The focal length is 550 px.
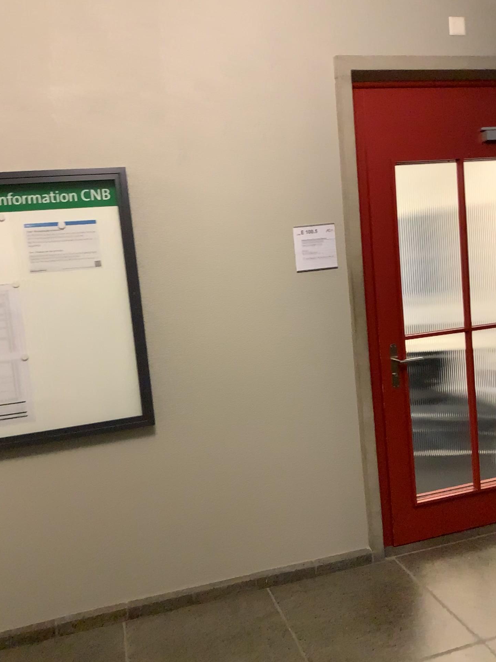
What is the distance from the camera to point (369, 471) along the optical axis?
2.76 meters

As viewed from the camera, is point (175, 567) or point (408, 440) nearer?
point (175, 567)

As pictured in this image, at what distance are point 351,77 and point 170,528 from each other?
2.30 meters

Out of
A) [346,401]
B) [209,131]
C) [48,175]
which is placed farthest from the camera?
[346,401]

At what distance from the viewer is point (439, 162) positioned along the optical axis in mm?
2804

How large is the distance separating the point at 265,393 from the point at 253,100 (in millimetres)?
1351

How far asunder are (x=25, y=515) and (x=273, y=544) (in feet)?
3.79

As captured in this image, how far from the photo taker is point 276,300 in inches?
102

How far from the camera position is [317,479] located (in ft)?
8.93

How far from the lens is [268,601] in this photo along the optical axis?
250cm

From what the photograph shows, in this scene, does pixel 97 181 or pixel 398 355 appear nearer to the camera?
pixel 97 181

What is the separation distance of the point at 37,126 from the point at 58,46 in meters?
0.34

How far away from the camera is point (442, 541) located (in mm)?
2911

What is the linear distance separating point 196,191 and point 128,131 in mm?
378

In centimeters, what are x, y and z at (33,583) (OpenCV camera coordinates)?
(-94, 110, 241)

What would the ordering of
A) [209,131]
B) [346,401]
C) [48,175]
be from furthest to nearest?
[346,401] → [209,131] → [48,175]

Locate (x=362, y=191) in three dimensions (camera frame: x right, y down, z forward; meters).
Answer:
(0.56, -0.69, 2.72)

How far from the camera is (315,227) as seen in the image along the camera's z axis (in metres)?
2.60

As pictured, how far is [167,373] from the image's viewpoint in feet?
8.18

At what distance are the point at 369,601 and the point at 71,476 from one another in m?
1.42

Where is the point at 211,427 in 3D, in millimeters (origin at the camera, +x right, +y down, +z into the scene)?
(-169, 448, 2566)

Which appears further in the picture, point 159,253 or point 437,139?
point 437,139

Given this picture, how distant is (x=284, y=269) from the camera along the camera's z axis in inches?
102
